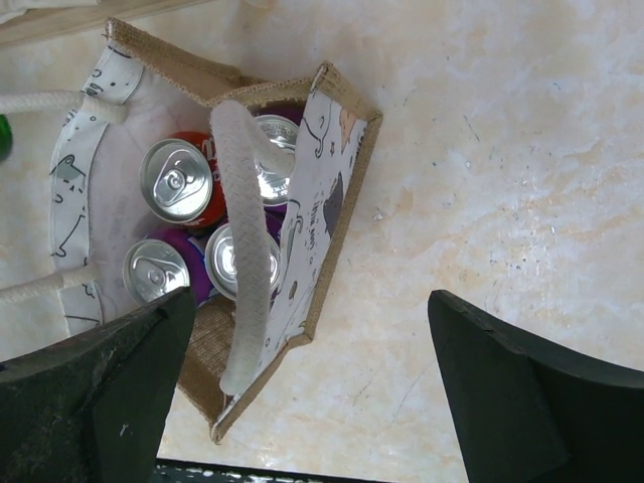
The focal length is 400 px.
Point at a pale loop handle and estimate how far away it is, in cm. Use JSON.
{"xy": [239, 140], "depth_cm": 11.8}
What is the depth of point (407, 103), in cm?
32.1
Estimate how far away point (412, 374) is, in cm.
36.3
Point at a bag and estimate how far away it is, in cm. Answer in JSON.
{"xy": [148, 86], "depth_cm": 23.9}
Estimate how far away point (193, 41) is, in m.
0.354
